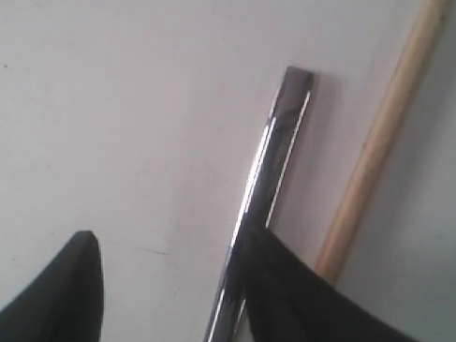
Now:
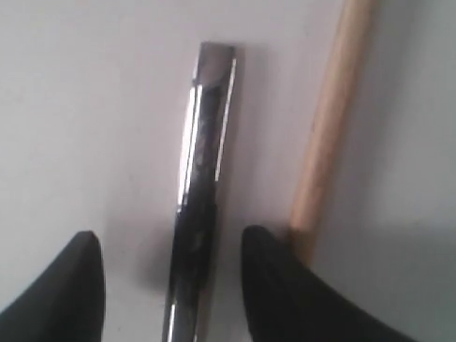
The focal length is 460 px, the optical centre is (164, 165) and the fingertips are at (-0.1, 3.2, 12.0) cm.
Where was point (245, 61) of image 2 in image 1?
[320, 86]
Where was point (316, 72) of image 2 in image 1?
[375, 103]
